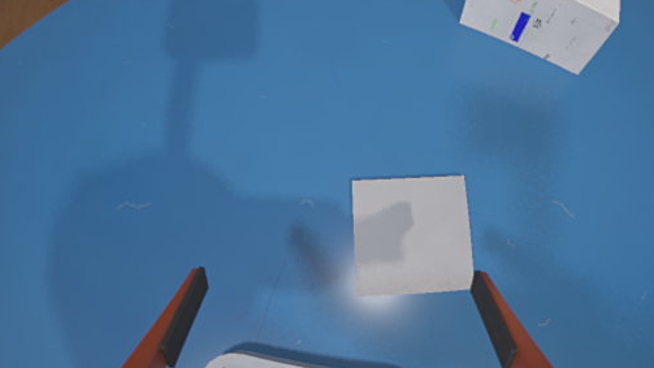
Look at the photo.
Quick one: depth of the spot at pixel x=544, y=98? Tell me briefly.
The spot at pixel x=544, y=98 sits about 8.5 inches away.
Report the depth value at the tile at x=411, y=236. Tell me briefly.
Roughly 7.7 inches.
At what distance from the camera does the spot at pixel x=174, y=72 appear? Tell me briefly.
9.7 inches.
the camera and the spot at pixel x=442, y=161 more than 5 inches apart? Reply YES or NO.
YES
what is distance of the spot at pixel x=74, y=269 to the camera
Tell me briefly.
I'd estimate 8.4 inches.
